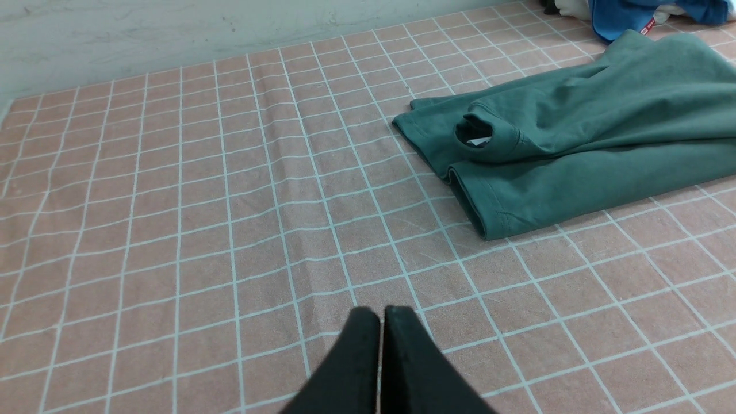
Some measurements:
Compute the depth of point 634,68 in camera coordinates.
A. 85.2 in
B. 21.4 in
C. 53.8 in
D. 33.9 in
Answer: B
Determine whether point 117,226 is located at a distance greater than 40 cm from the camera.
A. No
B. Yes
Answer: B
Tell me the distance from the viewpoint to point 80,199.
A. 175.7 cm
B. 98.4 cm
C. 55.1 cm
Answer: C
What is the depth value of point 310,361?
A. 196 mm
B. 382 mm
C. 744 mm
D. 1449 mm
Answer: B
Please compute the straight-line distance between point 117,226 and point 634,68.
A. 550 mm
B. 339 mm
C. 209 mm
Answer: A
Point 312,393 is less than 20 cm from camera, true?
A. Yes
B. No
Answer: A
